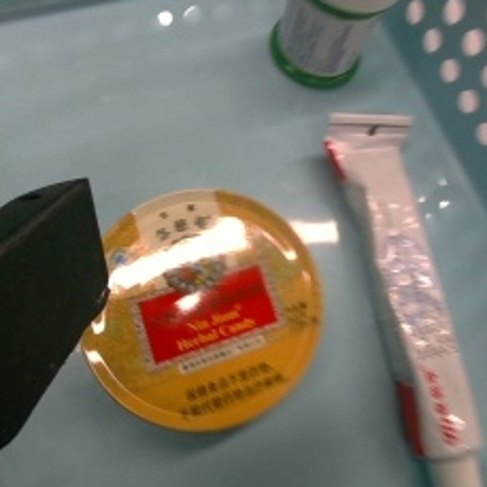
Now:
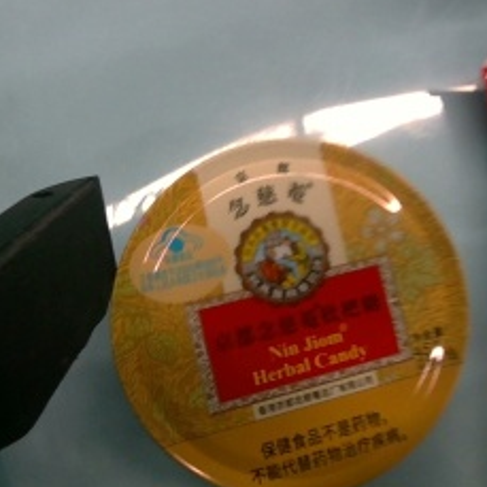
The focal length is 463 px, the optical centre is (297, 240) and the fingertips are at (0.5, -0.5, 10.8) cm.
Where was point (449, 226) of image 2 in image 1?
[305, 238]
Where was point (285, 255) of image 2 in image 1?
[195, 263]
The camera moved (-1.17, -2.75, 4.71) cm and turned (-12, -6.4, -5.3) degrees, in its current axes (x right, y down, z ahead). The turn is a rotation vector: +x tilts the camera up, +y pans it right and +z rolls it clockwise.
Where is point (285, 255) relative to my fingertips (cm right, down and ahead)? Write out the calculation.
Match in image 1: (195, 263)
Lens distortion: small
Corrected for the turn = (195, 263) rotated by (12, 6.4, 5.3) degrees = (250, 159)
Shift in y = 159 − 255 = -96 px
Pixels from centre = 159 − 240 = -81 px
Depth = (focal length × move down − pixels from centre × move ahead) / shift = (463 × (-2.75) − (-81) × 4.71) / (-96) = (-1273.25 − (-381.51)) / (-96) = -891.74 / (-96) = 9.3 cm
Right of the camera = (x − centre x) × depth / focal length = (285 − 297) × 9.3 / 463 = -0.2 cm
Down from the camera = (y − centre y) × depth / focal length = (255 − 240) × 9.3 / 463 = 0.3 cm
Offset = (right, down, depth) − fingertips = (-0.2, 0.3, 9.3) − (0.5, -0.5, 10.8) = (-0.7, 0.8, -1.5) cm
Between the fingers? yes
